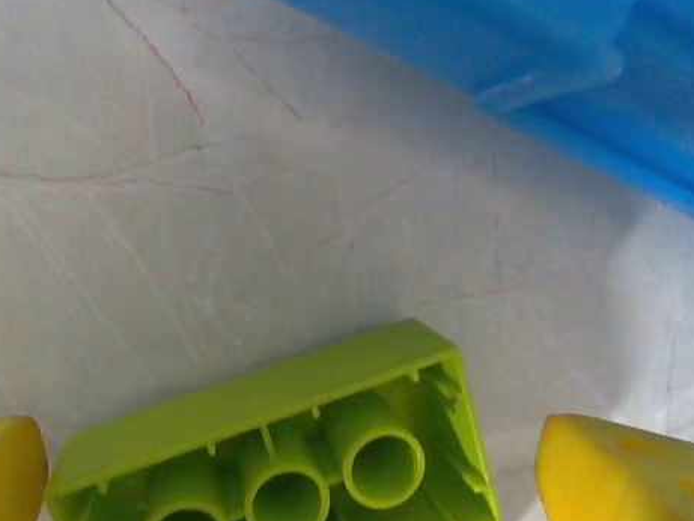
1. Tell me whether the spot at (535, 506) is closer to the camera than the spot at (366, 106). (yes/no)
no
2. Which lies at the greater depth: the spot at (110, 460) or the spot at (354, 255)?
the spot at (354, 255)
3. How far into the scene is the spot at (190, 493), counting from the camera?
approximately 3.5 in
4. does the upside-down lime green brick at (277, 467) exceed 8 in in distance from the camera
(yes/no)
no
